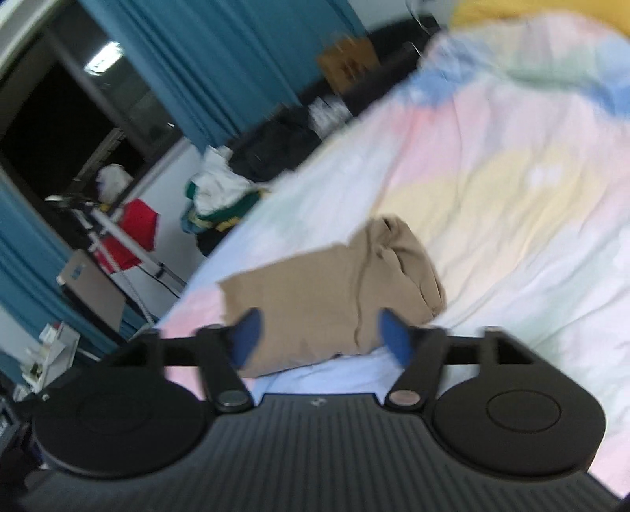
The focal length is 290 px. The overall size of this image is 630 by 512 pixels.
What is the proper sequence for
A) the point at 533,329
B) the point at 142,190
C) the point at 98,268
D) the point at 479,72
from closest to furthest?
the point at 533,329
the point at 479,72
the point at 98,268
the point at 142,190

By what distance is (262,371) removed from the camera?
34.9 cm

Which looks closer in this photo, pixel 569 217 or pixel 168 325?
pixel 569 217

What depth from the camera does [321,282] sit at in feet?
1.166

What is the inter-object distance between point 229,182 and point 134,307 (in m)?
0.815

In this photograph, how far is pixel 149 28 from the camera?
1.050 meters

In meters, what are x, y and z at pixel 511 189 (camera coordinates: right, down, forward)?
(0.255, -0.074, 0.322)

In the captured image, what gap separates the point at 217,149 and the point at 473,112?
4.515 ft

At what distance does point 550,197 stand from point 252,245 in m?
0.526

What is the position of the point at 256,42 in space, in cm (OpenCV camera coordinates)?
(-36.2, -115.6, 134.3)

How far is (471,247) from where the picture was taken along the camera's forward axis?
0.316m

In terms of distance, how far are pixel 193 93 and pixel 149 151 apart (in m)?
0.479

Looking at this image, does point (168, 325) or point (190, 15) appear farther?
point (190, 15)

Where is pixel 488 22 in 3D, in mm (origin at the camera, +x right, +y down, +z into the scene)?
(484, -640, 543)

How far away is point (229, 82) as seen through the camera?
4.630 ft

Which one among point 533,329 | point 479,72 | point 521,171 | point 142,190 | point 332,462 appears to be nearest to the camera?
point 332,462

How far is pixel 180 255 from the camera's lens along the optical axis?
167.5cm

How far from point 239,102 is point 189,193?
59.4 centimetres

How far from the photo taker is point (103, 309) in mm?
958

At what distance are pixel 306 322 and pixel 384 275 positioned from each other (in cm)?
10.6

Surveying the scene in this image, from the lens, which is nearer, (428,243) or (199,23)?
(428,243)

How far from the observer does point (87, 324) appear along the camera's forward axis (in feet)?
4.764

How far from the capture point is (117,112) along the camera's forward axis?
52.18 inches
